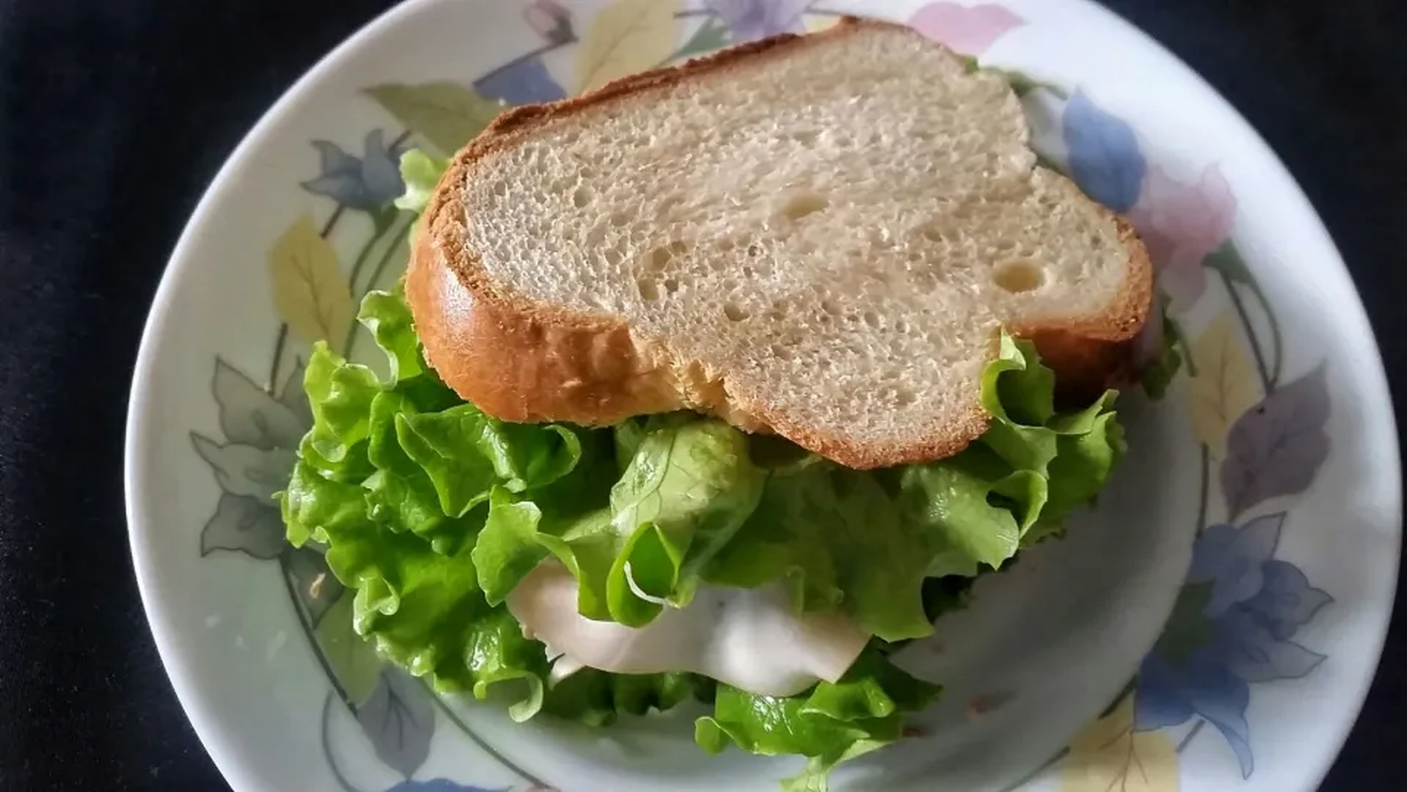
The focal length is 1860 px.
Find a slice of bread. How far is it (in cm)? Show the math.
Position in the image: (770, 250)
Edge pixels: (412, 261), (1139, 244)
Span in the image = √((1139 − 412)² + (261 − 244)²) = 727 px
Real span ≈ 13.0 cm
Distance from the camera = focal length × real span ÷ span in the image = 1860 × 13.0 ÷ 727 = 33.3 cm
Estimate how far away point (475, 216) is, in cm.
32.9
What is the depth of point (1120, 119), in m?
0.366
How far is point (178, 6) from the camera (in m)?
0.442
